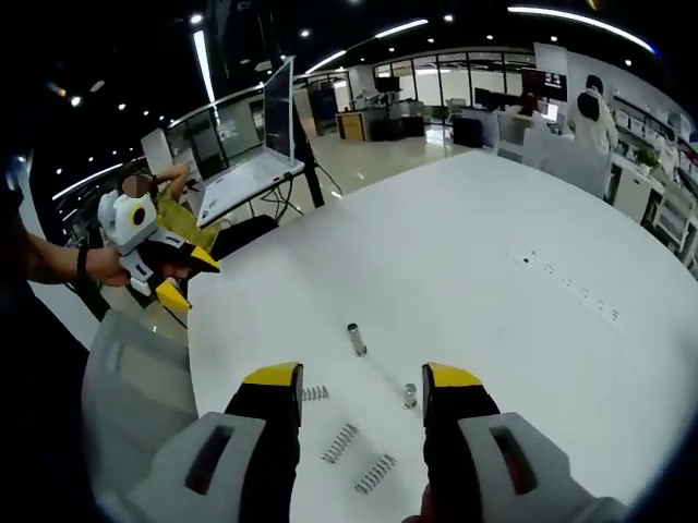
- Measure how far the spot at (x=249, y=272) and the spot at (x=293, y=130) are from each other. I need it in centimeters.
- Around 31.1 cm.
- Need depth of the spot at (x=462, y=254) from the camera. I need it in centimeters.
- Around 38.6 cm.
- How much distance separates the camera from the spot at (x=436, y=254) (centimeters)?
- Around 39.8 cm.
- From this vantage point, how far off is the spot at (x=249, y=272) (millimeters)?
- Around 454 mm.
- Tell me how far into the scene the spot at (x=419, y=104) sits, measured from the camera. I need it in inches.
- Around 161.5 in.
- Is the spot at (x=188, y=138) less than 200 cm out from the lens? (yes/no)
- No.
